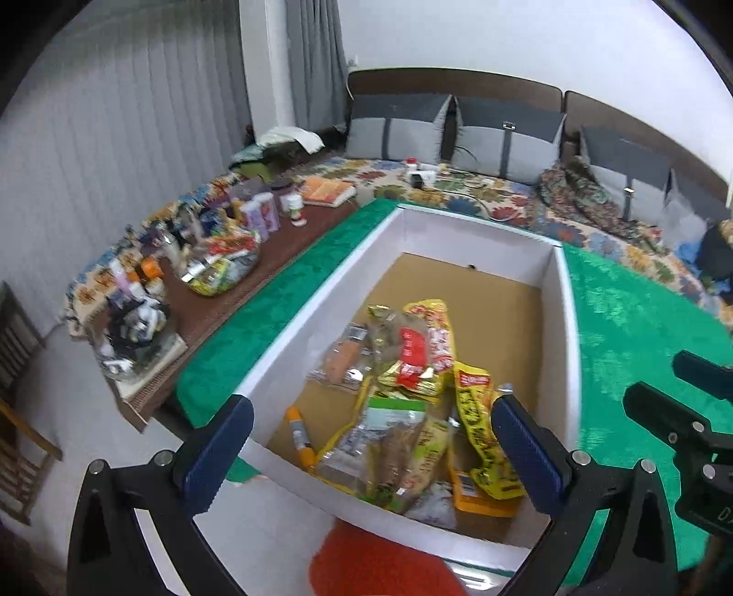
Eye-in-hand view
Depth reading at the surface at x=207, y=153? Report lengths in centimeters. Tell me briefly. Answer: Roughly 218.8 centimeters.
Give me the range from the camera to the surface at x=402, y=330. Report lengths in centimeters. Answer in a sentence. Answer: It's 33.5 centimeters away.
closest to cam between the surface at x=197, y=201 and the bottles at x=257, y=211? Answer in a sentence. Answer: The bottles at x=257, y=211 are closer to the camera.
